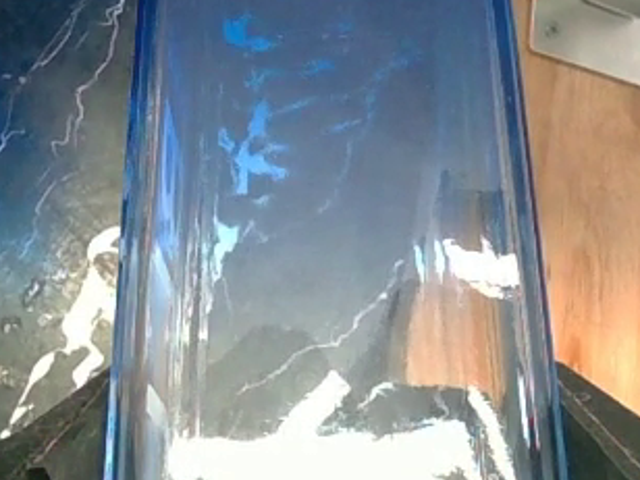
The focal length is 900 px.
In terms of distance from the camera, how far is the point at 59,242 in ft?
1.099

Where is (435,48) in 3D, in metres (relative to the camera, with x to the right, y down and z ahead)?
(0.017, -0.029, 0.135)

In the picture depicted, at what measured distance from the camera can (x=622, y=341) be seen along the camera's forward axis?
0.452m

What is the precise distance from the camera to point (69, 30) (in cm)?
34.1

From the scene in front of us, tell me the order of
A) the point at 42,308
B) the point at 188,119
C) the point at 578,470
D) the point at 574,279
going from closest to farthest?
the point at 578,470
the point at 188,119
the point at 42,308
the point at 574,279

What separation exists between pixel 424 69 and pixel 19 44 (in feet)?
0.785

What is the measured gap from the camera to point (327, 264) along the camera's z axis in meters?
0.123

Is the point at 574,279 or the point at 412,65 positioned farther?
the point at 574,279

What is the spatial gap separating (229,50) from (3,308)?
0.722 ft

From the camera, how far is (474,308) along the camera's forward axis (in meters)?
0.121

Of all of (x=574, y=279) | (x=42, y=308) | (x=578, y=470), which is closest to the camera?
(x=578, y=470)

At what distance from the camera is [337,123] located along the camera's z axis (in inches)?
5.13

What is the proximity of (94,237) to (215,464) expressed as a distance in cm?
24.1

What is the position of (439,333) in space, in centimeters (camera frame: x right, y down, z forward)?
(1.6, 1.2, 11.9)

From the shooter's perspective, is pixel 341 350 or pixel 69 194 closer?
pixel 341 350

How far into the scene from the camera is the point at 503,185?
12.7 centimetres

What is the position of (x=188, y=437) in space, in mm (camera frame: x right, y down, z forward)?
(-17, 25, 114)

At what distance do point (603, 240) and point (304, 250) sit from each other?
35.6cm

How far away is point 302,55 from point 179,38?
0.061 ft

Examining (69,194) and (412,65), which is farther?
(69,194)

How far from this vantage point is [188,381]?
117 millimetres

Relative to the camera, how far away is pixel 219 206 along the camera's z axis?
4.95 inches

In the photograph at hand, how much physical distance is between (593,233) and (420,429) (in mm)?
354
